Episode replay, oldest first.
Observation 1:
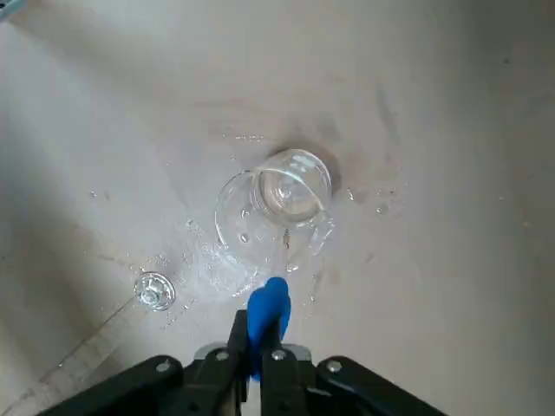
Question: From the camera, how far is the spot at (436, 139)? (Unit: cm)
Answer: ~33.7 cm

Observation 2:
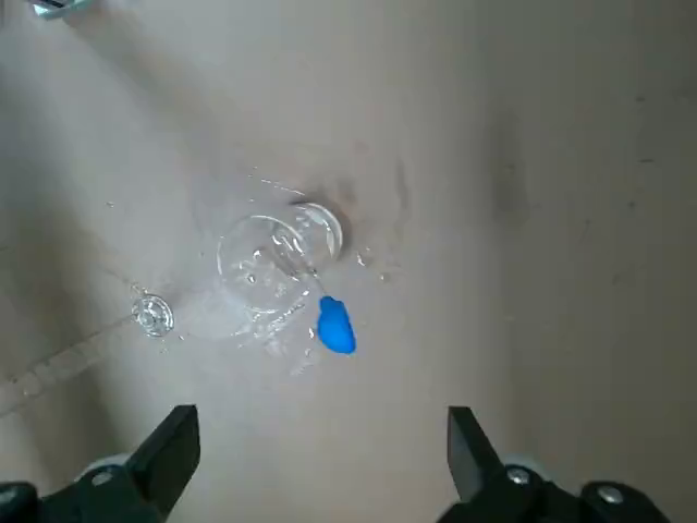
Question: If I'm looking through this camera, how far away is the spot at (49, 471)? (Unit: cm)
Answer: ~69.8 cm

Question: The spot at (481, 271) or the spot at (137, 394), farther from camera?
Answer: The spot at (137, 394)

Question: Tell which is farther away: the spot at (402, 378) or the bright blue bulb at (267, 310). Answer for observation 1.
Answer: The spot at (402, 378)

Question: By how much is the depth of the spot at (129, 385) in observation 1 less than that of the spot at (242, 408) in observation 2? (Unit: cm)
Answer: 48.1 cm

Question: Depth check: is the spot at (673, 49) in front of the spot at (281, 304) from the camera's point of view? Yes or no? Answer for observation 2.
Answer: Yes

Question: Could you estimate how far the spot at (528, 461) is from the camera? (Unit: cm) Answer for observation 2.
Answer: ~49.8 cm

